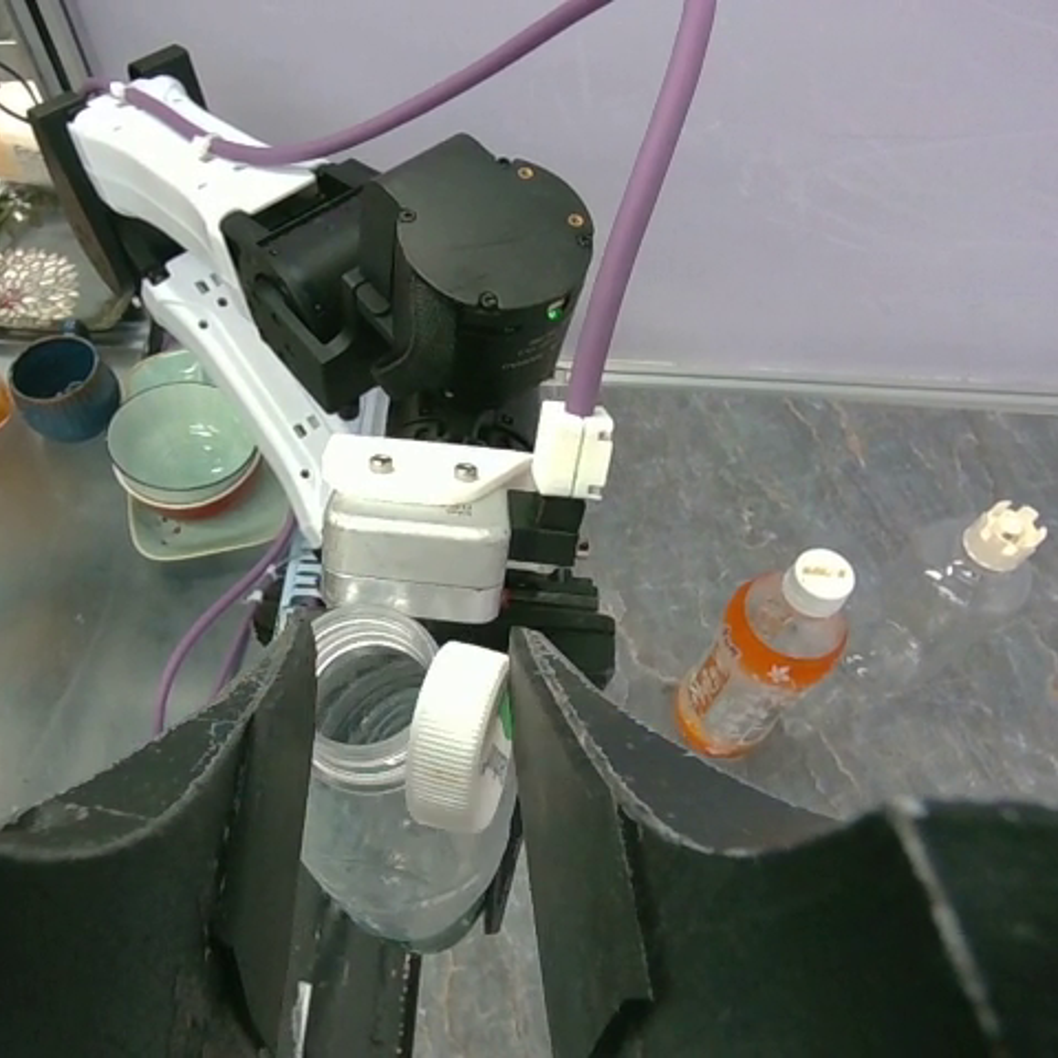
If the blue cup were shoved sideways into the small white ribbed bottle cap at [816, 585], which side of the blue cup would take the hit, right or left, as the camera sees it?
right

If both were moved onto an empty tray, which would take up more of its surface, the small white ribbed bottle cap at [816, 585] or the blue cup?
the blue cup

Would an on-camera flash light the small white ribbed bottle cap at [816, 585] more strongly than the blue cup?
yes

Would a sticker reading 'bigger of the pair' be misplaced if it went on the blue cup rather than the small white ribbed bottle cap at [816, 585]?
no

The blue cup never gets reached by a sideways scan starting at the image centre if the scan goes which way, right or left?
right

If the image were mistakenly rotated a full 360 degrees, which side of centre would the small white ribbed bottle cap at [816, 585] land on, right or left?
right

